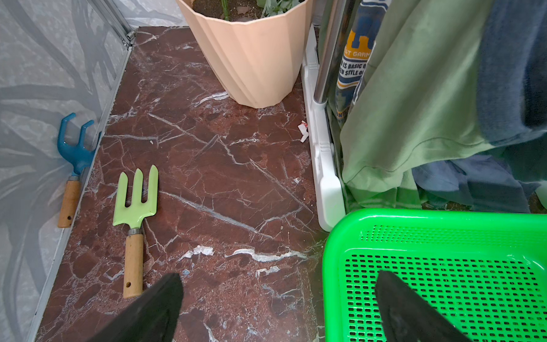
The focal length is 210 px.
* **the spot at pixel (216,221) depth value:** 341 mm
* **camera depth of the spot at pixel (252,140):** 386 mm
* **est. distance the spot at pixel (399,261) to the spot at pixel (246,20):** 416 mm
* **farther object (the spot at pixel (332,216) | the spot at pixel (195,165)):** the spot at pixel (195,165)
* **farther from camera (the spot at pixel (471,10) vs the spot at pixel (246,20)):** the spot at pixel (246,20)
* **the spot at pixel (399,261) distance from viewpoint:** 307 mm
